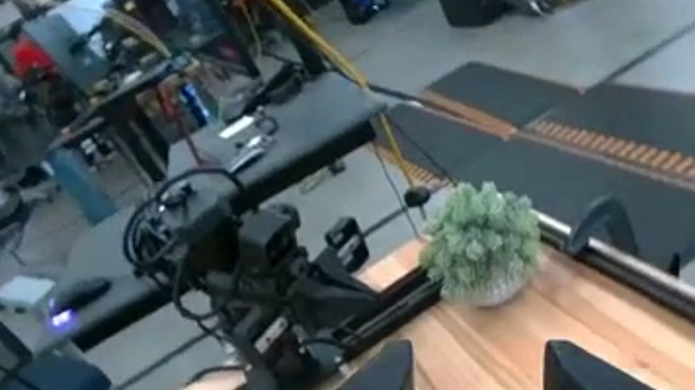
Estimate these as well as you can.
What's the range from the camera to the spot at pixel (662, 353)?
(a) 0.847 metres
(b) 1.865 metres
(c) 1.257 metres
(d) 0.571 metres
(d) 0.571 metres
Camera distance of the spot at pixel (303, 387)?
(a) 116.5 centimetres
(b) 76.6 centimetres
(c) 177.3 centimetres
(b) 76.6 centimetres
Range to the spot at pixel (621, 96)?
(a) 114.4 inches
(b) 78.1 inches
(a) 114.4 inches
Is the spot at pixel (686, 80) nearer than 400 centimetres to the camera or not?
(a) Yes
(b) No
(a) Yes
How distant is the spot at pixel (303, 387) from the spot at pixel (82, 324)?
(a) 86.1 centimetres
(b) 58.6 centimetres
(b) 58.6 centimetres
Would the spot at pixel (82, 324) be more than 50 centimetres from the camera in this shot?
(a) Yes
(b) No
(a) Yes
